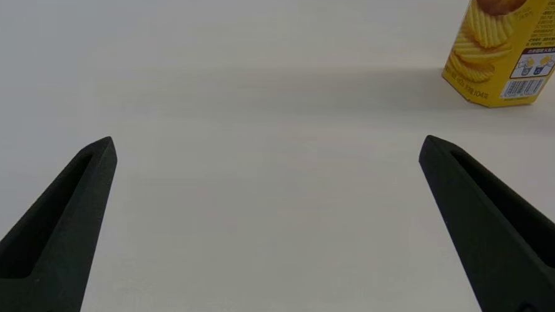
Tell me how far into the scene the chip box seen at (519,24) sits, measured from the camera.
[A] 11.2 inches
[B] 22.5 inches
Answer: A
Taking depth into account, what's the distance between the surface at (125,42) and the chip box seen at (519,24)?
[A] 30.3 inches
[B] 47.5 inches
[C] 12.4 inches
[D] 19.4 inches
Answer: C
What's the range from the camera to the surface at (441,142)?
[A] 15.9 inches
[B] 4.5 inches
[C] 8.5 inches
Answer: B
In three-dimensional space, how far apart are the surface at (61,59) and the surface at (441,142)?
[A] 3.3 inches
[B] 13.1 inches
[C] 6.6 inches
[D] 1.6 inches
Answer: B
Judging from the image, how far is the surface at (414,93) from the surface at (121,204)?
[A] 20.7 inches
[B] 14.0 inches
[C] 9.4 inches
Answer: C
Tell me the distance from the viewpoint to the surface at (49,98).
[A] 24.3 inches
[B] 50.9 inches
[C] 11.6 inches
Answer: C
